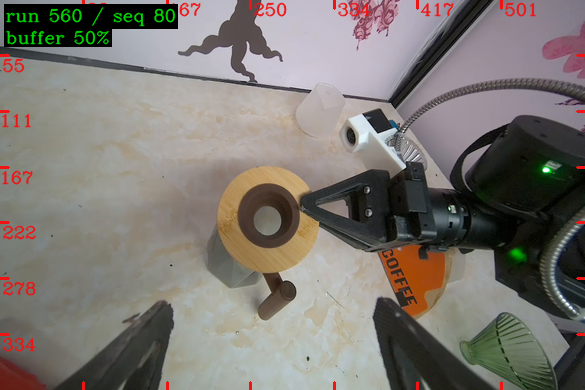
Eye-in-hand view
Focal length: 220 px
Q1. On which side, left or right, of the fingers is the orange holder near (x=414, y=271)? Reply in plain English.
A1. From the hand's current position, the orange holder near (x=414, y=271) is to the right.

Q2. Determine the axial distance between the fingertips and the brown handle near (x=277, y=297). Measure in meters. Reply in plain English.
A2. Along the gripper's pointing direction, the brown handle near (x=277, y=297) lies ahead of the fingertips by 0.099 m.

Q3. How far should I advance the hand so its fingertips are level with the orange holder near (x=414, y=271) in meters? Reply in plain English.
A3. The fingertips would draw level with the orange holder near (x=414, y=271) after a forward move of 0.198 m.

